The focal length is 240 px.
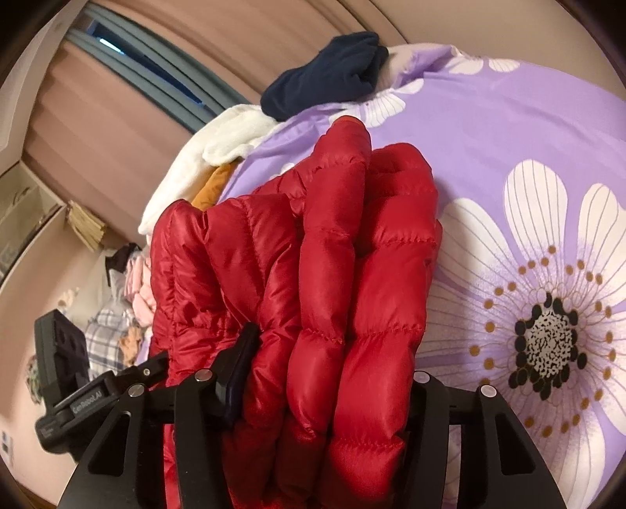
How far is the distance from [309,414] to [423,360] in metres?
0.077

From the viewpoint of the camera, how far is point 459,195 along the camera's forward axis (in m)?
0.163

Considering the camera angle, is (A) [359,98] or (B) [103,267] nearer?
(A) [359,98]

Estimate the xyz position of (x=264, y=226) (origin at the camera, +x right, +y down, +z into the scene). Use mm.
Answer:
(-26, -22, 125)

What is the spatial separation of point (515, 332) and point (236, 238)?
15.8 cm

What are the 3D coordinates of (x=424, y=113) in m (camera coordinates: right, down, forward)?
(0.147, -0.207, 0.257)

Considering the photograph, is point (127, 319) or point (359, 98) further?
point (127, 319)

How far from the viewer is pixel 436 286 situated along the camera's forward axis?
0.473ft

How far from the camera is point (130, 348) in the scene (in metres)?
0.792

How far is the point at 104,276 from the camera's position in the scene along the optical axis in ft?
3.754

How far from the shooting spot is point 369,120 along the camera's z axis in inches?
13.98

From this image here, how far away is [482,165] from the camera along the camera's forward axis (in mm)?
157

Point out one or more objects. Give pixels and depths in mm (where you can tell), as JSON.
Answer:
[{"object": "large flower", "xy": [548, 336]}, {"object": "navy garment", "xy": [328, 74], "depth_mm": 359}, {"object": "fleece", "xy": [219, 153], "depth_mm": 547}, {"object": "jacket", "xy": [313, 282], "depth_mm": 98}]

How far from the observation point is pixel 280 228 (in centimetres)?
12.6

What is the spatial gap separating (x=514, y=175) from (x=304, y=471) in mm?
228

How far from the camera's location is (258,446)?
7.7 centimetres

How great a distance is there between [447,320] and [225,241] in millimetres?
133

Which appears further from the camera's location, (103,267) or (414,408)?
(103,267)
